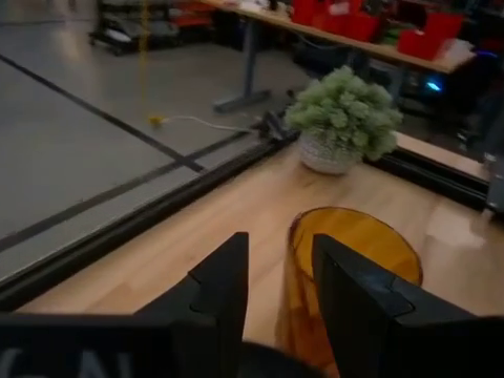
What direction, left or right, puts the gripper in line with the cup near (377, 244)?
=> Right.
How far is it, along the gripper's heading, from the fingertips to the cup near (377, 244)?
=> Roughly 11.8 cm.
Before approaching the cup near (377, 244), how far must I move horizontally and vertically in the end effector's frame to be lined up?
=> Right by 7.8 cm, down by 6.2 cm.
